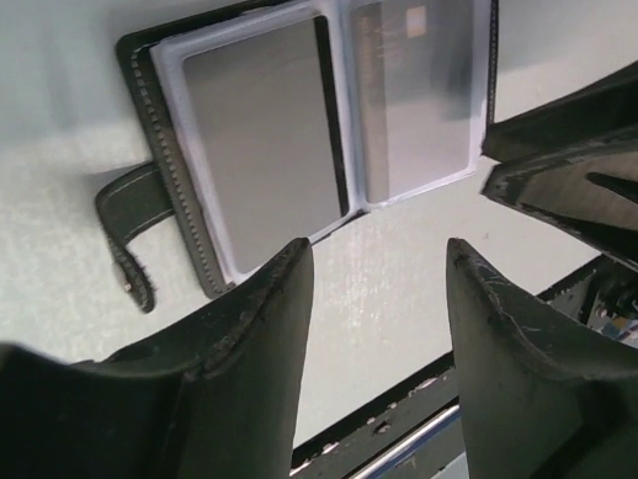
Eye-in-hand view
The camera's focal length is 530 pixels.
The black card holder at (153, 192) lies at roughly 17.0 centimeters from the camera.
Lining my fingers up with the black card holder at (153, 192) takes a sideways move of 7.2 centimeters to the left.
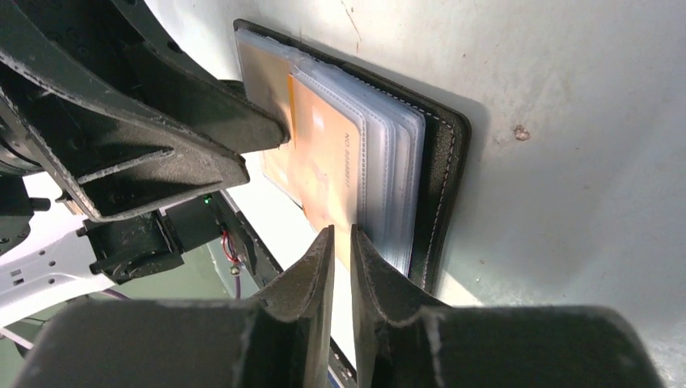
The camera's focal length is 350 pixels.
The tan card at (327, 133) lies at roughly 13.9 centimeters from the camera.
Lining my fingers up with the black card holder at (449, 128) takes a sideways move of 3.1 centimeters to the right.
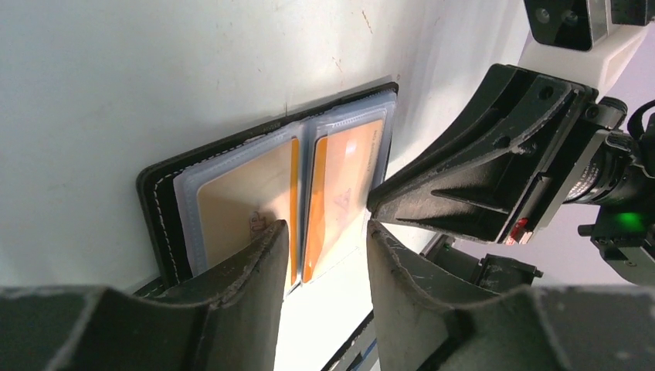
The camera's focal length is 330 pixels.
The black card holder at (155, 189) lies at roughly 9.6 centimeters from the camera.
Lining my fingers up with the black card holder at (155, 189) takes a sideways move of 4.9 centimeters to the left.
